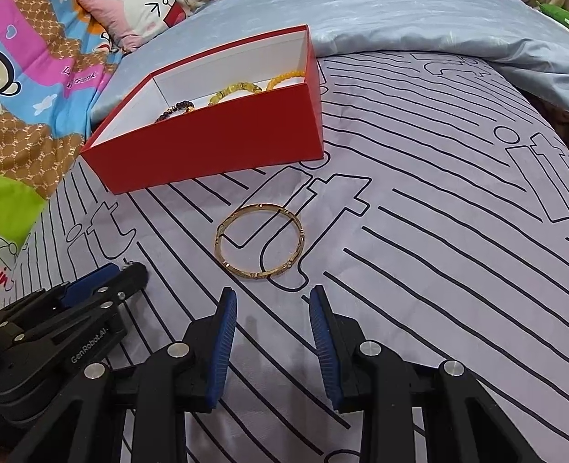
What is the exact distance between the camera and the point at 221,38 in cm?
42.6

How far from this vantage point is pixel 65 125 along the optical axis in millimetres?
411

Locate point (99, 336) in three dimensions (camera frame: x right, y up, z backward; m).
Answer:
(-0.086, -0.050, -0.105)

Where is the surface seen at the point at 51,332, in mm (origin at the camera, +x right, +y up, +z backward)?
(-102, -46, -87)

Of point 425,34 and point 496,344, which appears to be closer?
point 496,344

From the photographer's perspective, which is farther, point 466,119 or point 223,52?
point 223,52

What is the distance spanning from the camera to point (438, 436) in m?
0.053

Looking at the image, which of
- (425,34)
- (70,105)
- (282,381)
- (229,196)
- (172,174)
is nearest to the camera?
(282,381)

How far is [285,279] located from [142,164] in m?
0.170

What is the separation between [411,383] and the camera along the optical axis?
0.068m

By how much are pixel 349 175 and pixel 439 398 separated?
0.534 ft

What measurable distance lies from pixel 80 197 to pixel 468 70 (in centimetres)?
52.0

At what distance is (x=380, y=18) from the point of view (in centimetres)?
33.3

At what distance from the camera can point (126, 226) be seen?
9.18 inches

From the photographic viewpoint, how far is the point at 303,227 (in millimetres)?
184

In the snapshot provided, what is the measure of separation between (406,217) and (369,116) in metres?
0.116

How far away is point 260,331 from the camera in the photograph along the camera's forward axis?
0.151m

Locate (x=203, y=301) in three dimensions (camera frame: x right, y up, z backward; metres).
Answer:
(-0.051, -0.045, -0.170)

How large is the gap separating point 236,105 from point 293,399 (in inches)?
7.21

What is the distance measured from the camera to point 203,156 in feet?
0.725

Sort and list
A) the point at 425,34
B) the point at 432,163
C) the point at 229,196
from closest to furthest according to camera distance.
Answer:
the point at 432,163 < the point at 229,196 < the point at 425,34

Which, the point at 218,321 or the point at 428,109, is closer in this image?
the point at 218,321

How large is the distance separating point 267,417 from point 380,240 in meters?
0.118
